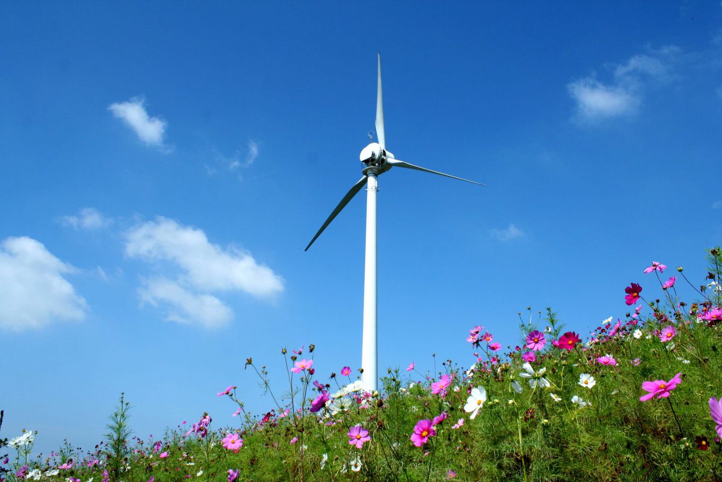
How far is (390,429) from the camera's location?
3416 mm

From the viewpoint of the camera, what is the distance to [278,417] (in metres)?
6.25

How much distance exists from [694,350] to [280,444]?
3.93 meters

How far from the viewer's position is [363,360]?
11.6 meters

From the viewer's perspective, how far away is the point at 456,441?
3627 mm

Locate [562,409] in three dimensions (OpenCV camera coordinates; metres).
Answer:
(1.49, 1.24, 3.41)

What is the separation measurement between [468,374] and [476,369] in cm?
11

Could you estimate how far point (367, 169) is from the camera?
15164mm

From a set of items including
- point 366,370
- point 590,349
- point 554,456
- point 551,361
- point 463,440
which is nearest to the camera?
point 554,456

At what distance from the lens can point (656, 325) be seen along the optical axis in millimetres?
4719

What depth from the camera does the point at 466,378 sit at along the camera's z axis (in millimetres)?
5863

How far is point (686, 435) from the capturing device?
2.91 meters

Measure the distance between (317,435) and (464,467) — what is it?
225 centimetres

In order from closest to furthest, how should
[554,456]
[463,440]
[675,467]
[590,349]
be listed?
[675,467]
[554,456]
[463,440]
[590,349]

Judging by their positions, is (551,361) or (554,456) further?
(551,361)

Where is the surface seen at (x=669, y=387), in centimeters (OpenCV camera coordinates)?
(150, 71, 224)

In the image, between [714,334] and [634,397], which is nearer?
[634,397]

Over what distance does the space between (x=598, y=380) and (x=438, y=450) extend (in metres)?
1.55

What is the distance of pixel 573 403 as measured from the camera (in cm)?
337

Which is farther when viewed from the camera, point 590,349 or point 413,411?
point 590,349

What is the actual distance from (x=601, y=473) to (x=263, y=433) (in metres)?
4.35

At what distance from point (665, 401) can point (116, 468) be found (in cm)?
460

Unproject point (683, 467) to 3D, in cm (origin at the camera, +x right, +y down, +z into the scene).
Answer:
(180, 126, 257)
